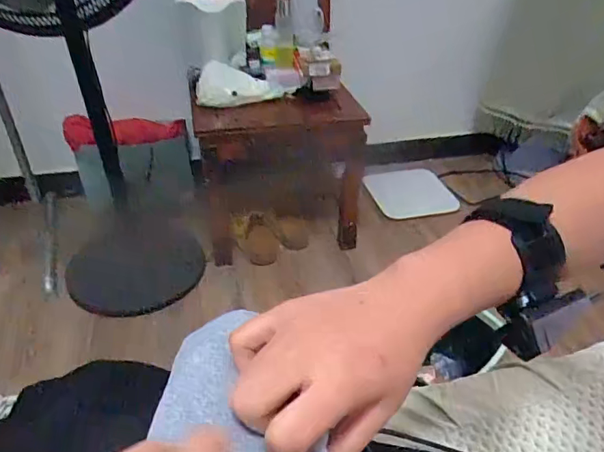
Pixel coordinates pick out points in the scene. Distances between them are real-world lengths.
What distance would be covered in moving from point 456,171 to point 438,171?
0.090 meters

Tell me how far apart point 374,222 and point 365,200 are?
91mm

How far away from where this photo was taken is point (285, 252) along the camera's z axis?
5.263 ft

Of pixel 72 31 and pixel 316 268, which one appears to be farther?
pixel 316 268

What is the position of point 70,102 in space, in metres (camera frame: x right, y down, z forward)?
(-0.636, -0.340, 1.359)

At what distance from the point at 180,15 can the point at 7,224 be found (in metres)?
0.859

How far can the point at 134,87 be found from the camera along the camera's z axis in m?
1.462

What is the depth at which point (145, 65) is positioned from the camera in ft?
4.577

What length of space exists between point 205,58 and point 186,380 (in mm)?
1288

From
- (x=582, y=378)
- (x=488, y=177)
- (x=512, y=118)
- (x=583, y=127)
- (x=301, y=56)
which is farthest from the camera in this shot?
(x=488, y=177)

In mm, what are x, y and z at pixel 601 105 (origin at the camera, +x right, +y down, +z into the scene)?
(976, -392, 1615)

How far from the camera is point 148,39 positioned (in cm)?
130.2

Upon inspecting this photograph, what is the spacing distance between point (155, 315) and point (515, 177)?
1.378m

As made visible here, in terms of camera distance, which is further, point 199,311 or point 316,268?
point 316,268

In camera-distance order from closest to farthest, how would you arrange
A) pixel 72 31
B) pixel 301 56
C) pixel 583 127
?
1. pixel 72 31
2. pixel 301 56
3. pixel 583 127

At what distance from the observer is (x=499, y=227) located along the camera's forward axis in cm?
34.0

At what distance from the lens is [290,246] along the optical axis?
1.592 meters

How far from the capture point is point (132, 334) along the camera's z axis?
4.094 ft

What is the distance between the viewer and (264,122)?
4.296 feet

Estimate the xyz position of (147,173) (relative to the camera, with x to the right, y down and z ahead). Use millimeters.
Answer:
(-444, -152, 1416)

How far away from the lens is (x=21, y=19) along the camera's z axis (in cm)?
90.6

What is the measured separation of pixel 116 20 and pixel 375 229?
3.290ft

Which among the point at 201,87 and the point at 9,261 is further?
the point at 9,261
